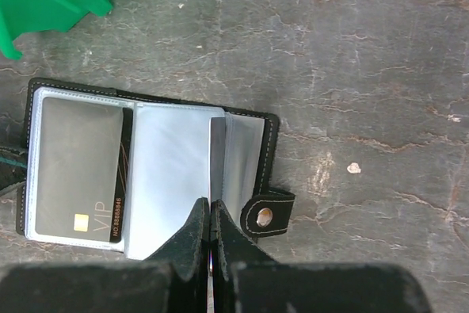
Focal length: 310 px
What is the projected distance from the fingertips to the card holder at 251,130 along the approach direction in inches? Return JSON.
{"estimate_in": 2.0}
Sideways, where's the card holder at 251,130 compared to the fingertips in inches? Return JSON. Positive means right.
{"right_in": 1.0}
